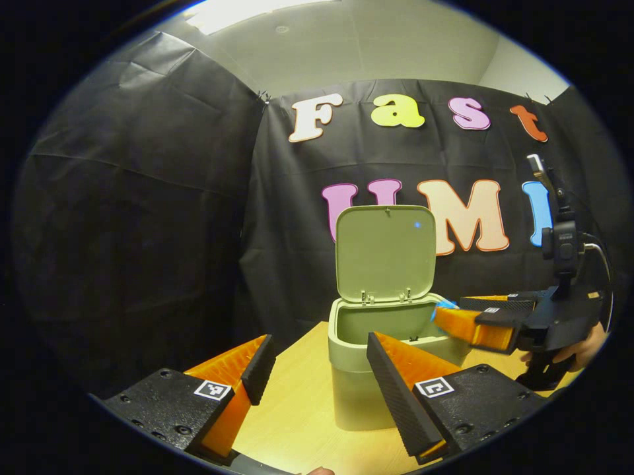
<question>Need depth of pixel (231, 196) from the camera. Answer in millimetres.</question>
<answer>759 mm from the camera.</answer>
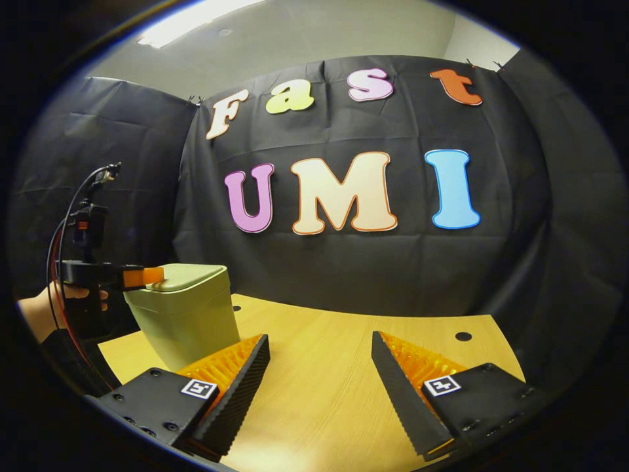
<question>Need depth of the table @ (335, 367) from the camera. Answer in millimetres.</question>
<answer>406 mm from the camera.</answer>
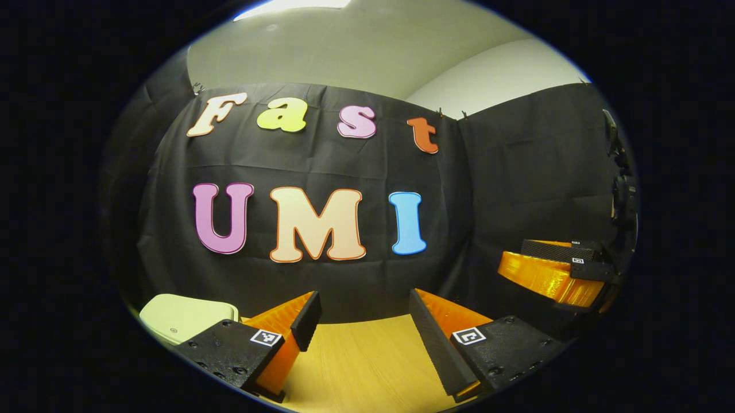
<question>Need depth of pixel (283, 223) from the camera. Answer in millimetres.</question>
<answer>578 mm from the camera.</answer>
